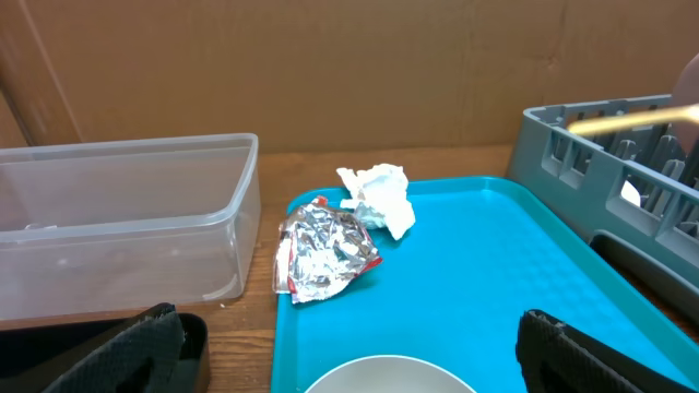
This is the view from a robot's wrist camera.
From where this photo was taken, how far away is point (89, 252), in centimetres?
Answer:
27 centimetres.
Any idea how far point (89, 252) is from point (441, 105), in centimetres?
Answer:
51 centimetres.
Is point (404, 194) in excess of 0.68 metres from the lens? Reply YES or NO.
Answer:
NO.
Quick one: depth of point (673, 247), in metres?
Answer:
0.29 metres.
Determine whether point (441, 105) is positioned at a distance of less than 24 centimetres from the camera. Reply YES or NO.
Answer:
NO.
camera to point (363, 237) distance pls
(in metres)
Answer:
0.32 metres.
